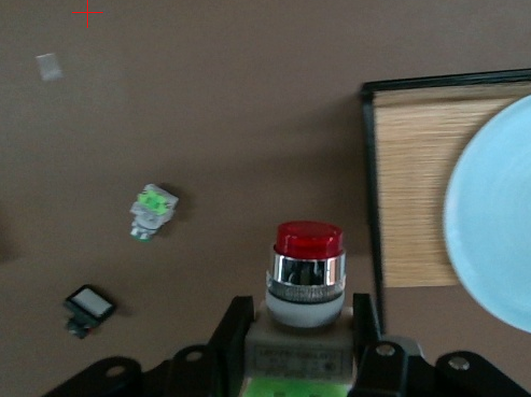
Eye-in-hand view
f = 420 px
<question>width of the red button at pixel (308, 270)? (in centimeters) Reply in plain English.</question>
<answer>Measured across, the red button at pixel (308, 270) comes to 2.8 centimetres.</answer>
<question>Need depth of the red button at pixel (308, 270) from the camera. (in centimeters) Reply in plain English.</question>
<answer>In this image, the depth of the red button at pixel (308, 270) is roughly 14.4 centimetres.</answer>
